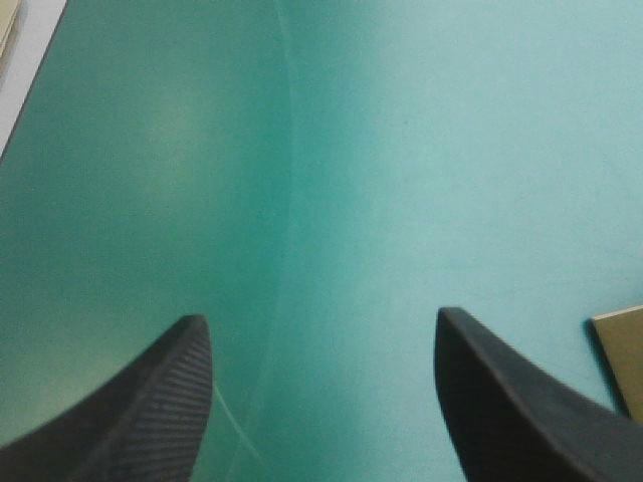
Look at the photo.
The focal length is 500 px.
Input: Please report the distance between the lens and the bench at (352, 151).
Output: ~33.1 cm.
Input: Please report the distance between the lens and the surface at (254, 137).
Output: ~33.3 cm.
Input: Please report the distance between the lens and the surface at (532, 29).
Output: ~36.4 cm.
Input: Please report the distance between the lens and the surface at (49, 194).
Output: ~31.6 cm.
Input: Please report the distance between the lens and the surface at (582, 247).
Output: ~31.1 cm.
Input: Please report the distance between the lens and the surface at (428, 435).
Output: ~27.4 cm.
Input: Is the surface at (509, 142) more remote from the camera than the surface at (561, 417)?
Output: Yep.
Input: What's the distance between the surface at (561, 417) and the surface at (254, 137)?
Output: ~28.5 cm.
